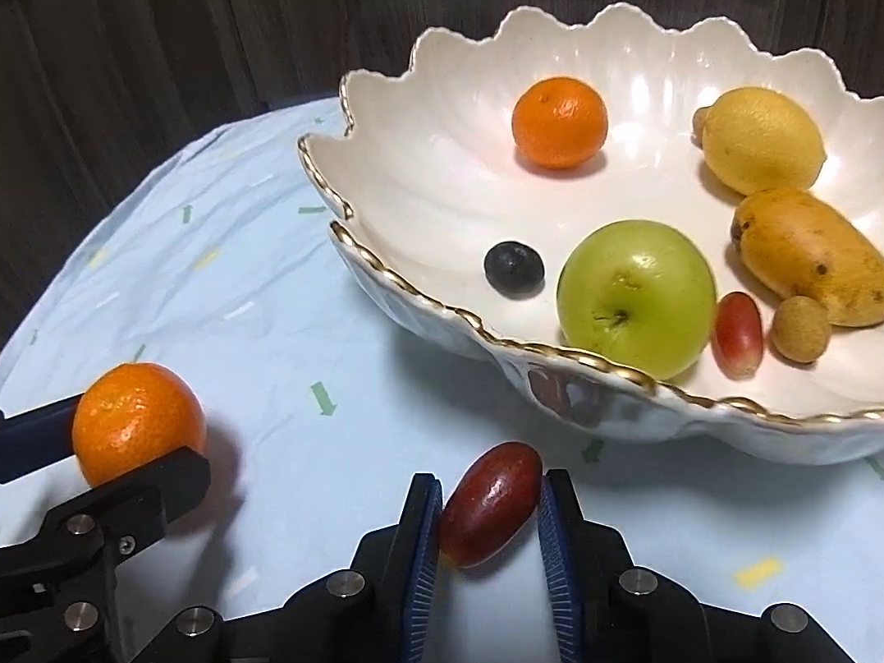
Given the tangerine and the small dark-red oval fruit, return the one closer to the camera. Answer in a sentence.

The nearer one is the small dark-red oval fruit.

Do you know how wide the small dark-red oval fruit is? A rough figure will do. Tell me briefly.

0.02 metres

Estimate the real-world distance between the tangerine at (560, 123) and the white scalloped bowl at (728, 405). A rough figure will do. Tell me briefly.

About 0.17 metres.

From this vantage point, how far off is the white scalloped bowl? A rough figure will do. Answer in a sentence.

The camera is 0.09 metres from the white scalloped bowl.

